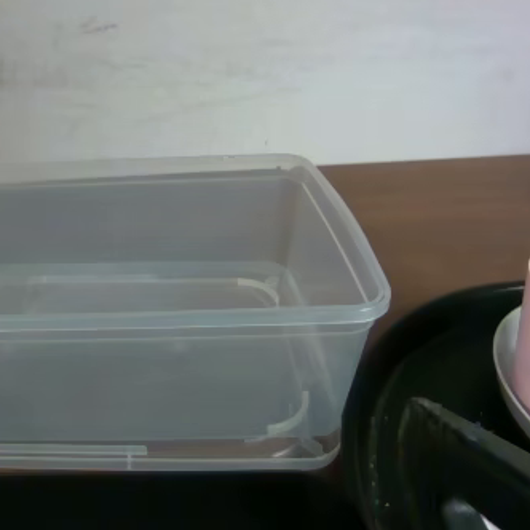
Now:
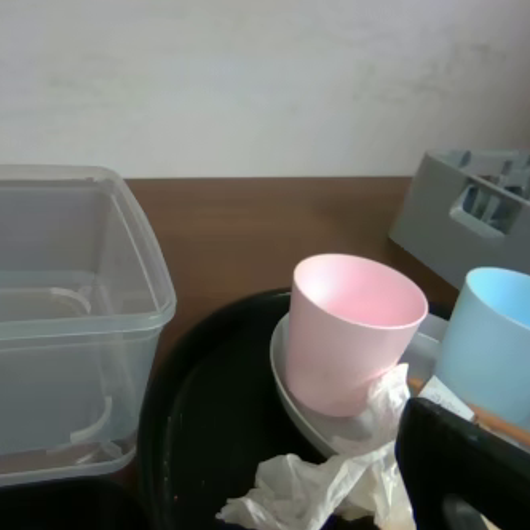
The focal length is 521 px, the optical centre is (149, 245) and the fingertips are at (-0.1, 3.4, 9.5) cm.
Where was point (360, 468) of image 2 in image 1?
out of view
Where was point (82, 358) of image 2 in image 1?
[274, 350]
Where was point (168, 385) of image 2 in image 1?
[371, 384]
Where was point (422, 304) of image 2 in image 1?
out of view
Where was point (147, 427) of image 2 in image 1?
[351, 427]
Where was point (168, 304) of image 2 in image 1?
[381, 296]
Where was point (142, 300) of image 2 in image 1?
[336, 293]
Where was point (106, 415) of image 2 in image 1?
[303, 410]
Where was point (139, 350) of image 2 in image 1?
[339, 344]
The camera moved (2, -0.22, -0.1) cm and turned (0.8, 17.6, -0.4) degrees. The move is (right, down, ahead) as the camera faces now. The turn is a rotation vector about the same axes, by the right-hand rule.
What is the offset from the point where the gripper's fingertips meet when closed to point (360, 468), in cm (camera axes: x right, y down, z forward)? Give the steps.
Same point in image 1: out of view, so can't triangulate
Depth by eye ≈ 23.3 cm
Right of the camera = (x - centre x) × depth / focal length = (360 - 149) × 23.3 / 521 = 9.4 cm
Down from the camera = (y - centre y) × depth / focal length = (468 - 245) × 23.3 / 521 = 10.0 cm
Offset = (right, down, depth) - fingertips = (9.4, 10.0, 23.3) - (-0.1, 3.4, 9.5) = (9.5, 6.6, 13.8) cm
If I closed now, would that point be between the fingertips? no
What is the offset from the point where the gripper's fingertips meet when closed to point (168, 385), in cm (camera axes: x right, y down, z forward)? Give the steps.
Same point in image 1: (371, 384)
Lens distortion: small
Without the rotation = (371, 384) rotated by (-0.8, -17.6, 0.4) degrees = (199, 382)
Parallax in x = 199 - 168 = 31 px
Pixels from centre = 199 - 149 = 50 px
Depth = (focal length × move right - pixels from centre × move ahead) / parallax = (521 × 2 - 50 × (-0.1)) / 31 = (1042 - (-5)) / 31 = 1047 / 31 = 33.8 cm
Right of the camera = (x - centre x) × depth / focal length = (168 - 149) × 33.8 / 521 = 1.2 cm
Down from the camera = (y - centre y) × depth / focal length = (385 - 245) × 33.8 / 521 = 9.1 cm
Offset = (right, down, depth) - fingertips = (1.2, 9.1, 33.8) - (-0.1, 3.4, 9.5) = (1.3, 5.7, 24.3) cm
If I closed now, would that point be between the fingertips? no
